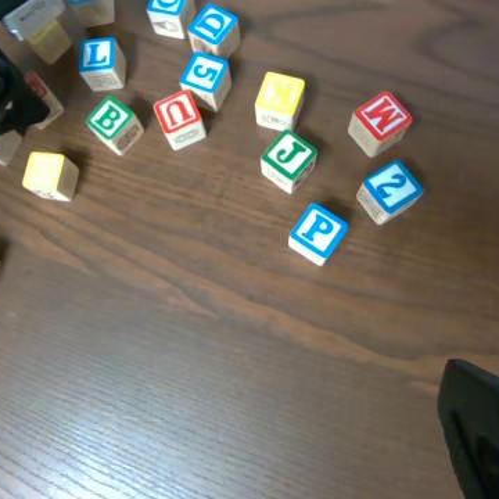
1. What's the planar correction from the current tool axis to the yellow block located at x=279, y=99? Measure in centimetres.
right 6.0, up 3.3
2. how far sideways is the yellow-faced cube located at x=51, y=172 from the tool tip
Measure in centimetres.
left 11.5
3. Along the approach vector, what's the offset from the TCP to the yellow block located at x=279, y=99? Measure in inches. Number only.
10.9
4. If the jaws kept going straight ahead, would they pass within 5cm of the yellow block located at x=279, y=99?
No
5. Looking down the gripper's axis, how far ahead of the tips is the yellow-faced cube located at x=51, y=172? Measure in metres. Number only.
0.273
